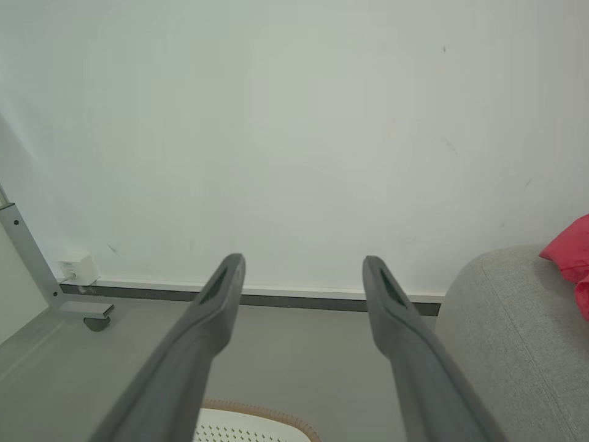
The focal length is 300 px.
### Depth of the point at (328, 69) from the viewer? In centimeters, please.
57.9

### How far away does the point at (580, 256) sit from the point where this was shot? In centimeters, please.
27.2

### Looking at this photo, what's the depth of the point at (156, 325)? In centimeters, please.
84.2

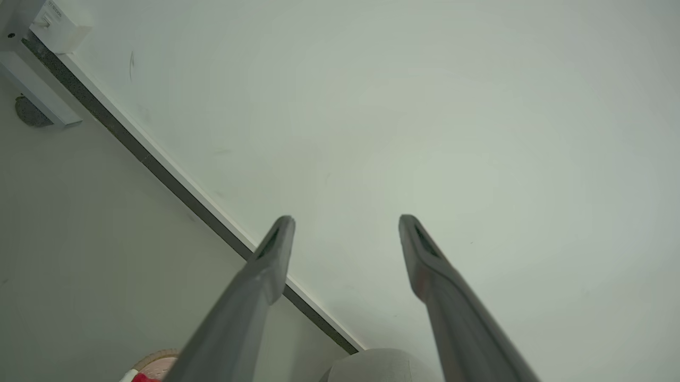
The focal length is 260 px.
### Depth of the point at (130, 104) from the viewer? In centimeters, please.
58.9

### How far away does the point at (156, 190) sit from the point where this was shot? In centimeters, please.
65.8

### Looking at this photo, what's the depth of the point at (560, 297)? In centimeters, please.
85.1

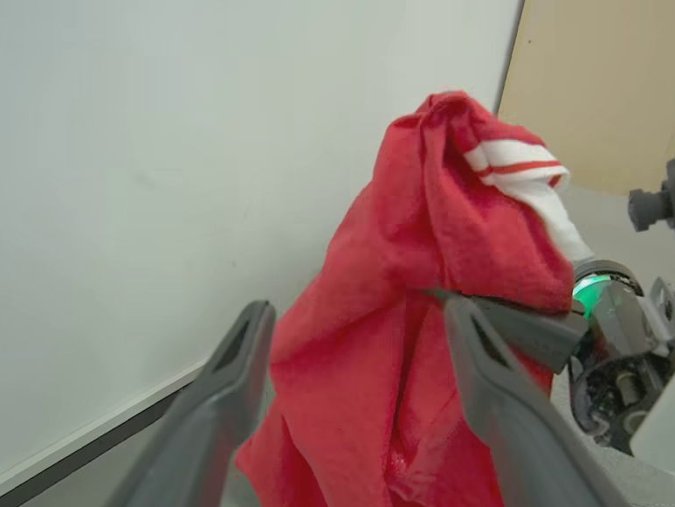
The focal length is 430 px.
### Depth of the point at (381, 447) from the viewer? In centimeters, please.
21.1

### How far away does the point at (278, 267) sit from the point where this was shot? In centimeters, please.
91.6

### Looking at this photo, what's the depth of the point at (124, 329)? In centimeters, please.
66.4

